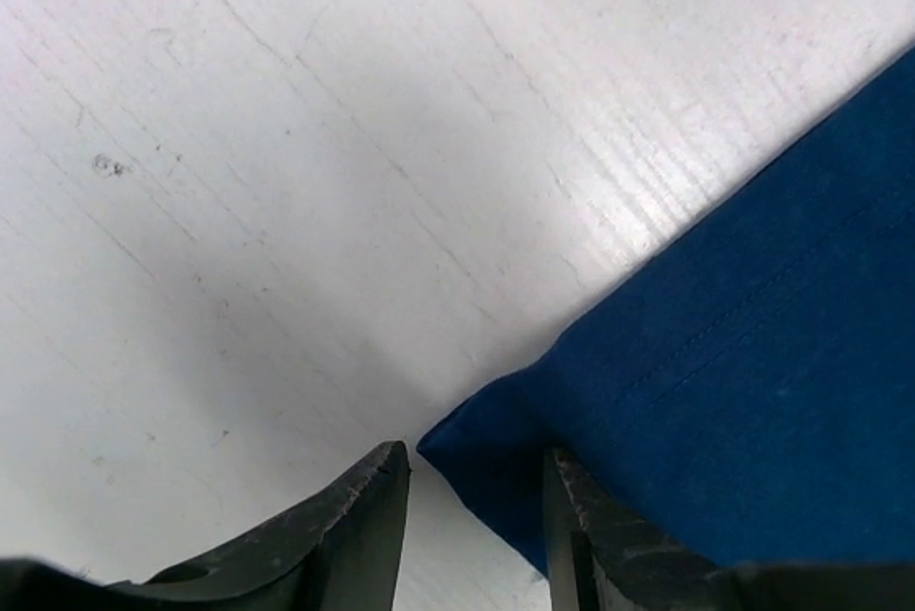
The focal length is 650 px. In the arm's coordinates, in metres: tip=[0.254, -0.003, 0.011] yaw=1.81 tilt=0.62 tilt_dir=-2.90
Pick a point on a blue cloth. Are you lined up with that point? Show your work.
Blue cloth: pixel (804, 385)
Where the gripper would land if lowered straight down: (472, 457)
Offset right in the image ≈ 0.074 m
Offset up in the image ≈ 0.019 m
Image right, in the arm's axes = (cos(yaw), sin(yaw)) = (cos(1.81), sin(1.81)) = (-0.237, 0.972)
Image up, in the arm's axes = (-sin(yaw), cos(yaw)) = (-0.972, -0.237)
Move = offset right · image right + offset up · image up = 0.074 · (-0.237, 0.972) + 0.019 · (-0.972, -0.237) = (-0.036, 0.067) m
Goal = tip + move = (0.254, -0.003) + (-0.036, 0.067) = (0.218, 0.064) m
Length of the move = √((-0.036)² + 0.067²) = 0.076 m
Lined up (within 0.02 m)? 0.076 ≥ 0.02, so no
